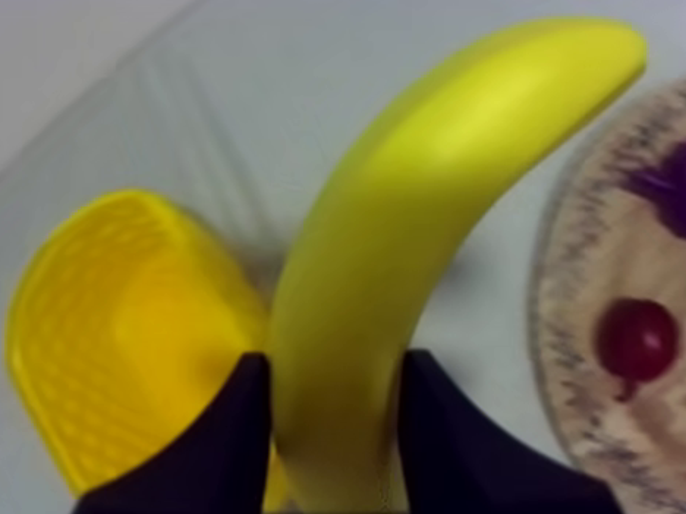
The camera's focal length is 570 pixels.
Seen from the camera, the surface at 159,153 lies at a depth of 0.474 meters.
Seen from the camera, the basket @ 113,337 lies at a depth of 0.456 meters.
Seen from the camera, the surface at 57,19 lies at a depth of 0.426 meters.
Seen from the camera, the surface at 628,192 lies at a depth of 0.348 meters.
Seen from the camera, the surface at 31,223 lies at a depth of 0.522 meters.
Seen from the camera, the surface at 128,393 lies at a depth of 0.445 meters.
